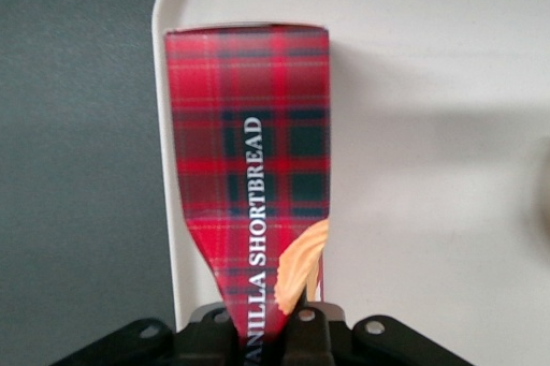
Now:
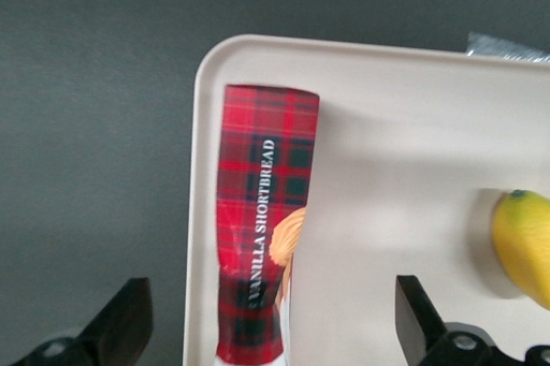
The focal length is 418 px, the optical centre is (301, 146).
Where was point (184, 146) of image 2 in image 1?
[152, 114]
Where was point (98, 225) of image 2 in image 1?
[59, 224]
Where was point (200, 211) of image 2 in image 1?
hidden
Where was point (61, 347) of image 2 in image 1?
on the gripper
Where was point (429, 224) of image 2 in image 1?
[486, 190]
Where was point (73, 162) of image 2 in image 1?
[16, 147]
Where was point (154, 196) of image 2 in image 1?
[122, 182]
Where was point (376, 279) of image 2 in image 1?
[420, 266]
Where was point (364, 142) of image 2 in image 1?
[390, 86]
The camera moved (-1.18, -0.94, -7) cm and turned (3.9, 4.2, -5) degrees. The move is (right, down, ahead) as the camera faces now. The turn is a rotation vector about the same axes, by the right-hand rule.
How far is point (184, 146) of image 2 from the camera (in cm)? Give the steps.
In image 1: (152, 114)
Lens distortion: small
With the camera's turn undone = (152, 114) rotated by (-3.9, -4.2, 5) degrees = (119, 127)
Parallax in x = 119 - 184 = -65 px
Pixels from centre = 119 - 301 = -182 px
Depth = (focal length * move right - pixels from centre * move ahead) / parallax = (418 * (-1.18) - (-182) * (-7)) / (-65) = (-493.24 - 1274) / (-65) = -1767.24 / (-65) = 27.2 cm
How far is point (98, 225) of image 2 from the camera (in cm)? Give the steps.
In image 1: (59, 224)
Lens distortion: small
With the camera's turn undone = (59, 224) rotated by (-3.9, -4.2, 5) degrees = (5, 234)
Parallax in x = 5 - 98 = -93 px
Pixels from centre = 5 - 301 = -296 px
Depth = (focal length * move right - pixels from centre * move ahead) / parallax = (418 * (-1.18) - (-296) * (-7)) / (-93) = (-493.24 - 2072) / (-93) = -2565.24 / (-93) = 27.6 cm
